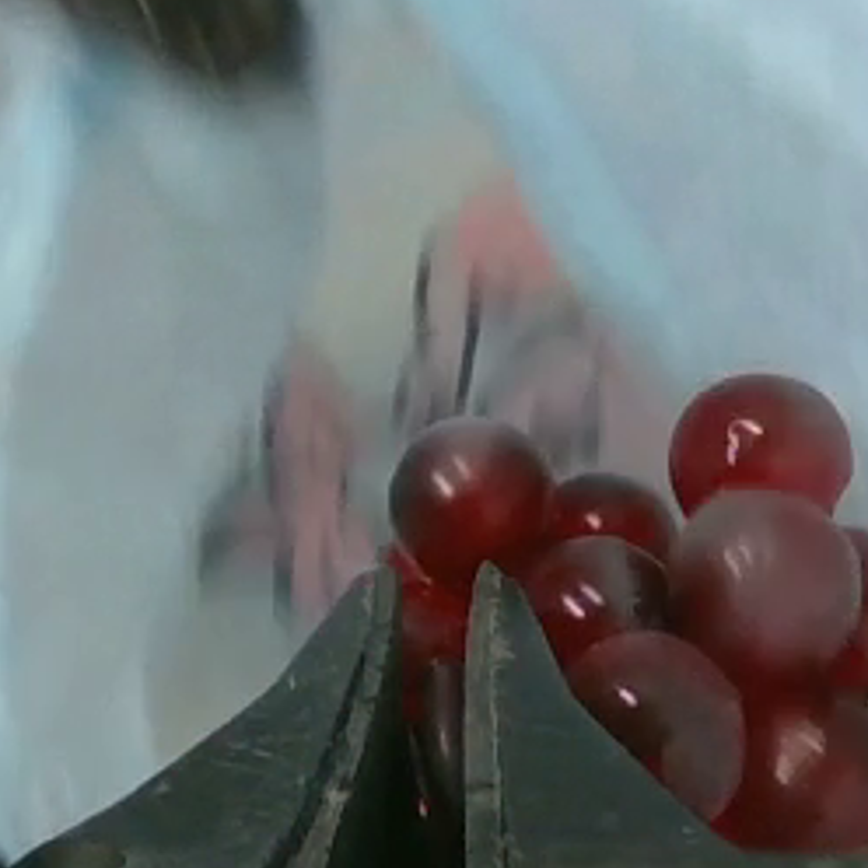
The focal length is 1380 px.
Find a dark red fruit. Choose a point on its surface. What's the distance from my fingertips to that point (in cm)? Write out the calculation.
Where the fingertips would meet: pixel (436, 612), depth ≈ 14.9 cm
Dark red fruit: pixel (649, 684), depth ≈ 13.8 cm
Forward = object depth - fingertip depth = 13.8 - 14.9 = -1.1 cm
Right of the fingertips ≈ 2.2 cm
Down from the fingertips ≈ 0.6 cm
Distance = √(forward² + right² + down²) = √((-1.1)² + 2.2² + 0.6²) = 2.5 cm
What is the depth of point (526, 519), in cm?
16.3
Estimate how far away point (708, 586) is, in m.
0.152
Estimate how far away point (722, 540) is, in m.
0.153
